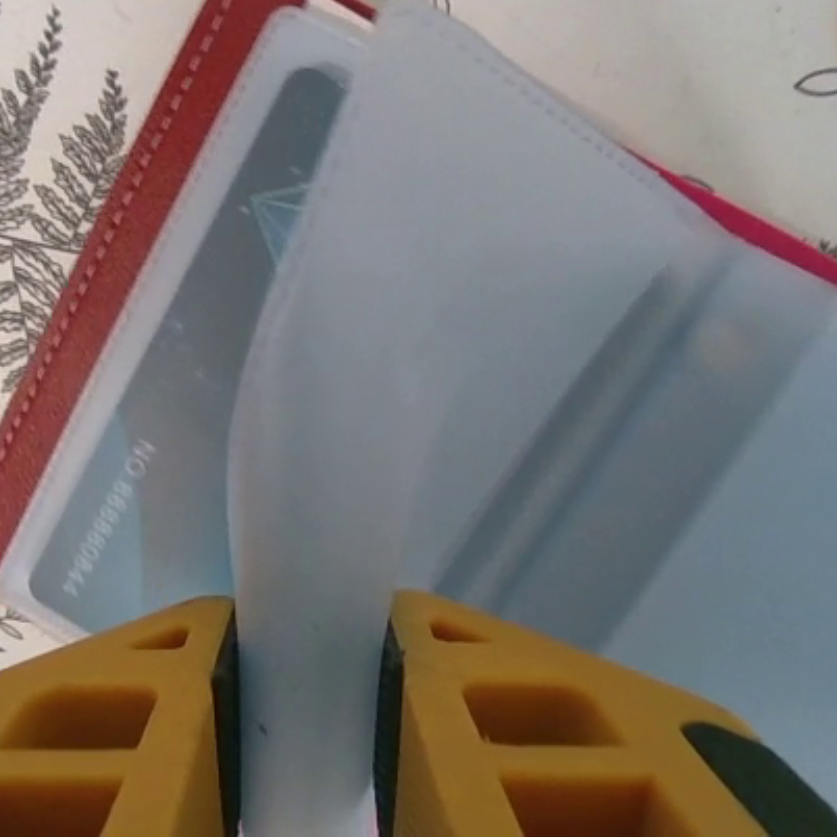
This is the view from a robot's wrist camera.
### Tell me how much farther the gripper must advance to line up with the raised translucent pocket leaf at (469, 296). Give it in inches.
The raised translucent pocket leaf at (469, 296) is 1 in ahead.

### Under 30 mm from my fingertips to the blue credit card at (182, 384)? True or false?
False.

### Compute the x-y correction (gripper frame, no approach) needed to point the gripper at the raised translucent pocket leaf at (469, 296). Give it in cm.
Aligning the claw with the raised translucent pocket leaf at (469, 296) in gripper coordinates takes 2 cm right and 3 cm up.

